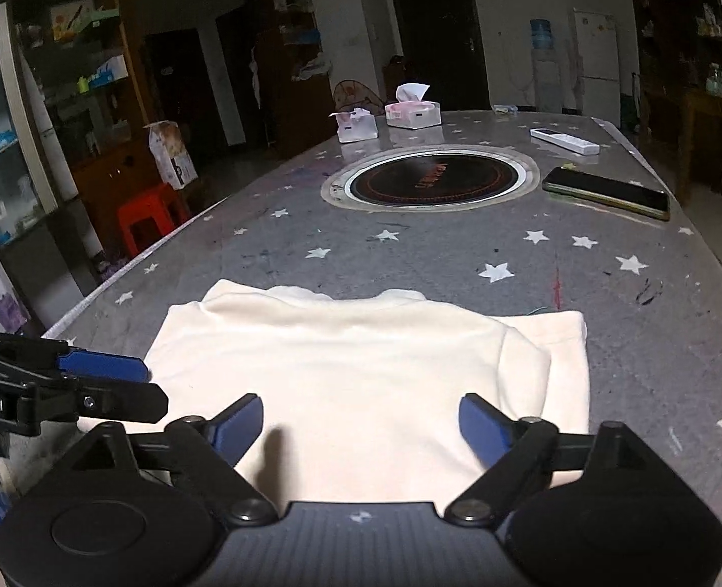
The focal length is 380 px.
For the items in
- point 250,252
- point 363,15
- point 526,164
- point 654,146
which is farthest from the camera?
point 363,15

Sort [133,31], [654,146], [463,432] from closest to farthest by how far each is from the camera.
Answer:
[463,432] < [133,31] < [654,146]

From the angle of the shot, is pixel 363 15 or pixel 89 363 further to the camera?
pixel 363 15

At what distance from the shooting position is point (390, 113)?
832mm

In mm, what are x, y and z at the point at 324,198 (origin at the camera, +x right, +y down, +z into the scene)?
(-49, -128, 491)

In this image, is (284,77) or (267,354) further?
(284,77)

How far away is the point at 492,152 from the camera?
56.5 centimetres

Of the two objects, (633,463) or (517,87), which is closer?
(633,463)

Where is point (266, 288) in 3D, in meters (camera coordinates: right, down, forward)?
(-0.082, -0.004, 0.319)

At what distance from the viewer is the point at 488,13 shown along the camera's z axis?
3.431 metres

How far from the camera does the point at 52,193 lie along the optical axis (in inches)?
47.92

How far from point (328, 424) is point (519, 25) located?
16.375ft

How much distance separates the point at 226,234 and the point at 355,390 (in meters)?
0.342

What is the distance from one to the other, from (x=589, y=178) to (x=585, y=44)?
4.182 m

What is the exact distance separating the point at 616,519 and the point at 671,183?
3044mm

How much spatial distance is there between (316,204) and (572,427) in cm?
40.7

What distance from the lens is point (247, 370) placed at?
0.693 ft

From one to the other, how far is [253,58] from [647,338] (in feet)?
14.081

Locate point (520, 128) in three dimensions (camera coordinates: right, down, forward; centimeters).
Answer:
(34.1, -35.6, 69.9)

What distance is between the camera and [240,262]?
37.5 centimetres

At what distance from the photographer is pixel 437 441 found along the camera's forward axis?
0.150 metres

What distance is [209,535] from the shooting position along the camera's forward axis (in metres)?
0.045

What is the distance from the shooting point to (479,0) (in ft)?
11.026
